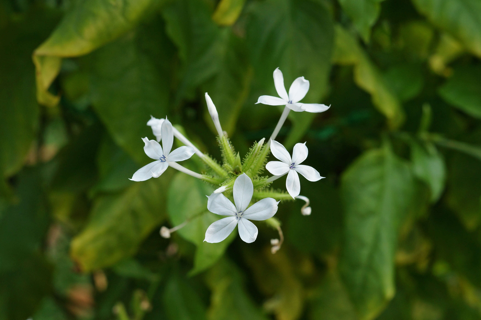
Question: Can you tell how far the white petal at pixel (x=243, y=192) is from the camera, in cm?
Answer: About 14.2 centimetres.

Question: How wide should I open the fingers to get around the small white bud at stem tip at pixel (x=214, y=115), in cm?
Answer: About 0.3 centimetres.

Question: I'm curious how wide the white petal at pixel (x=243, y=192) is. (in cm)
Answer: About 0.6 centimetres.

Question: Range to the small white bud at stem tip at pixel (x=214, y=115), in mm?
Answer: About 169 millimetres.

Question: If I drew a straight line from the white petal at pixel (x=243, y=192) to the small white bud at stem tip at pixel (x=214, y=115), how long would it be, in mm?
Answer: About 37 millimetres.

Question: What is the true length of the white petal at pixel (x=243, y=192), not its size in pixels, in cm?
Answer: About 1.0 centimetres.

